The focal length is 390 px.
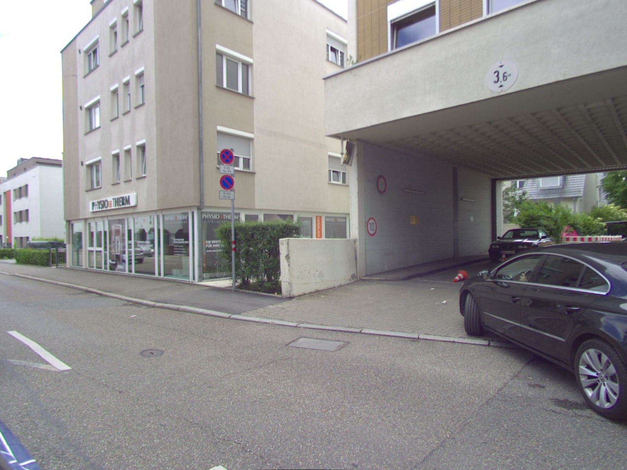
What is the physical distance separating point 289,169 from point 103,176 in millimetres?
8818

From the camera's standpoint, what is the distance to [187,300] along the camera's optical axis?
966 cm

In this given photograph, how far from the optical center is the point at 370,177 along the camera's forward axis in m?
11.7

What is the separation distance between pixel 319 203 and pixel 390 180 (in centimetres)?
532

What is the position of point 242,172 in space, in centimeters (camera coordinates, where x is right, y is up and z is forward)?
(-258, 220, 1414)

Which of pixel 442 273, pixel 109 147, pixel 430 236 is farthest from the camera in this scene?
pixel 109 147

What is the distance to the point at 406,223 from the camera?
43.6ft

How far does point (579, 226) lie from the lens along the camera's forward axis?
28.2 metres

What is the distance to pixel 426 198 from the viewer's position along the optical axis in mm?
14539

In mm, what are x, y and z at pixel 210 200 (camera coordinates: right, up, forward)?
(-3490, 1125, 13128)

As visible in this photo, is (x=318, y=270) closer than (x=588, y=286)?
No

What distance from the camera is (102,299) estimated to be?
10930mm

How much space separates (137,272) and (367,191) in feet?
36.3

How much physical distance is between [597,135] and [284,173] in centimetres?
1035

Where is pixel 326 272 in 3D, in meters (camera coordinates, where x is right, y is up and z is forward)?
(0.33, -0.93, 10.13)

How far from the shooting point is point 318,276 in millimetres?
9852

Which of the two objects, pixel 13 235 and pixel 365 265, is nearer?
pixel 365 265

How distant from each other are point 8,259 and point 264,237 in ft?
123

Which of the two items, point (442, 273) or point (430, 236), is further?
point (430, 236)

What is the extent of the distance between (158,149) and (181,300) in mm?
7138

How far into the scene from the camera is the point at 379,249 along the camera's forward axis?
39.4 ft

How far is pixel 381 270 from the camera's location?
39.6ft

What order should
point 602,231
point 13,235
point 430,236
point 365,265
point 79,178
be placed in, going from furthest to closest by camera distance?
1. point 13,235
2. point 602,231
3. point 79,178
4. point 430,236
5. point 365,265
